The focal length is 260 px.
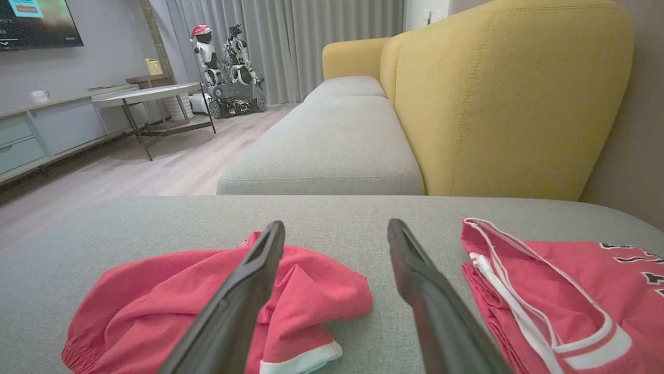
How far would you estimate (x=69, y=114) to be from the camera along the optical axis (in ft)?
6.019

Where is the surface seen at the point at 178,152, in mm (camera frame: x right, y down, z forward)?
(-1233, -439, 2032)

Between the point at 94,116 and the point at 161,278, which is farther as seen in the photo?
the point at 94,116

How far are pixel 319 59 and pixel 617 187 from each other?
11.723 feet

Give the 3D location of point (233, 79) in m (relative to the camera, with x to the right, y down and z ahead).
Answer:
(-1.231, -1.601, 3.157)

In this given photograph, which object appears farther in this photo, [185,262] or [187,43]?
[187,43]

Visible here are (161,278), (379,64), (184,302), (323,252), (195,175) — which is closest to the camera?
(184,302)

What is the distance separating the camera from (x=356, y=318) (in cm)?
24.1

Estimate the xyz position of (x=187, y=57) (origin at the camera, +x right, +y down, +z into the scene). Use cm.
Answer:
(-200.4, -207.8, 346.4)

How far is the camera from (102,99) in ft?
5.788

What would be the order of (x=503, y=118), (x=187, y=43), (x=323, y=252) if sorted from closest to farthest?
(x=323, y=252)
(x=503, y=118)
(x=187, y=43)

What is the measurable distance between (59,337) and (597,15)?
2.805 ft

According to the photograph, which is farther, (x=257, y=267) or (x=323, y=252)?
(x=323, y=252)

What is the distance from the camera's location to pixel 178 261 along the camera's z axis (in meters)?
0.252

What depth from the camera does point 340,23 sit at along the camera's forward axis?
3.155 meters

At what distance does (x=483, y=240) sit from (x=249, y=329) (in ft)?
0.900

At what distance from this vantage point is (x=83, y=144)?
6.369ft

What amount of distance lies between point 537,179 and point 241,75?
3.409m

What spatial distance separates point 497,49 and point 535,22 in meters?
0.065

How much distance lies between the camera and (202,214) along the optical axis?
44.2 centimetres

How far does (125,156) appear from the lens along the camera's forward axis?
2.070 metres

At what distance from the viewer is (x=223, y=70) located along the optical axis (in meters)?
3.253

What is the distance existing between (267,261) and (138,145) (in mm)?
2950
